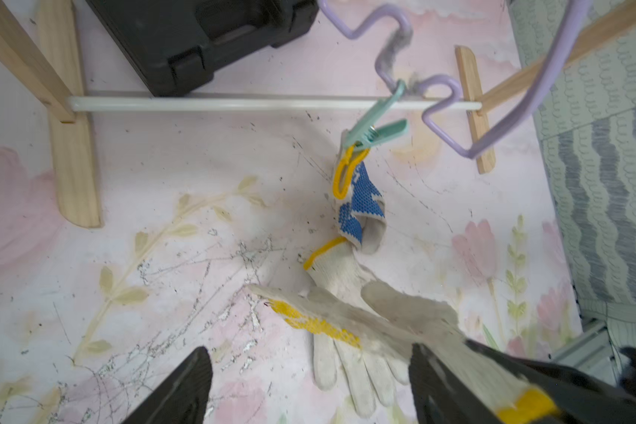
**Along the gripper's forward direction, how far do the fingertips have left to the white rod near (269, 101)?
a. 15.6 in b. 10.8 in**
b

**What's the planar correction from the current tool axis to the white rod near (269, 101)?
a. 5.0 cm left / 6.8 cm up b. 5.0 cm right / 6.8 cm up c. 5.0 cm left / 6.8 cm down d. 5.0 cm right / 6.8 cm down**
a

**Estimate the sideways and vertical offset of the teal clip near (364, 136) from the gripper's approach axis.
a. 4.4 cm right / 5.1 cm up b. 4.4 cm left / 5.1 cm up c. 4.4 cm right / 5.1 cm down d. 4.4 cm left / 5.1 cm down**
a

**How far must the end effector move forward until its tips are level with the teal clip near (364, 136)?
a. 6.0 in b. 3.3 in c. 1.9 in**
a

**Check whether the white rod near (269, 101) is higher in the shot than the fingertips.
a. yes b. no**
a

